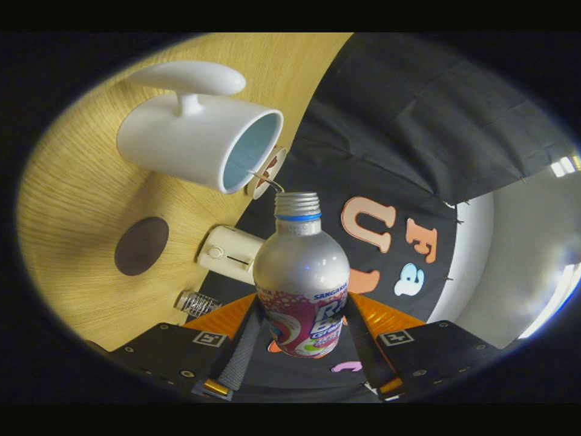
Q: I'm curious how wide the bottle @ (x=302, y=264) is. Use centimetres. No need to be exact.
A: 6
